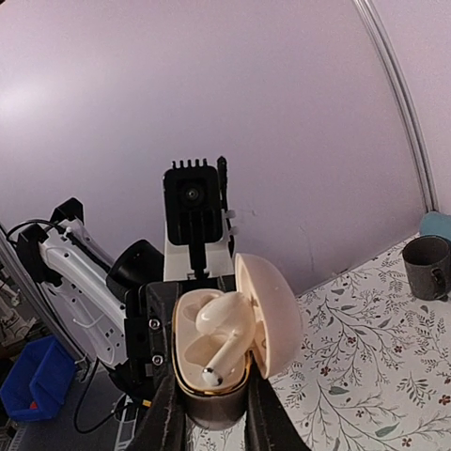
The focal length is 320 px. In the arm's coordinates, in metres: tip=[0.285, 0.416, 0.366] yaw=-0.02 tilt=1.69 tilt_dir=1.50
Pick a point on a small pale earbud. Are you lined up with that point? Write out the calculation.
Small pale earbud: at (225, 318)
Spot straight below the gripper: (215, 387)
Gap right in the picture ≈ 0.013 m
Gap up in the picture ≈ 0.004 m
Picture right, in the arm's axes = (cos(yaw), sin(yaw)) = (cos(-0.02), sin(-0.02)) = (1.000, -0.020)
Picture up, in the arm's axes = (-sin(yaw), cos(yaw)) = (0.020, 1.000)
Move = gap right × picture right + gap up × picture up = 0.013 × (1.000, -0.020) + 0.004 × (0.020, 1.000) = (0.013, 0.004) m
Goal = tip + move = (0.285, 0.416) + (0.013, 0.004) = (0.298, 0.420) m
Length of the move = √(0.013² + 0.004²) = 0.014 m
Lined up (within 0.02 m)? 0.014 < 0.02, so yes
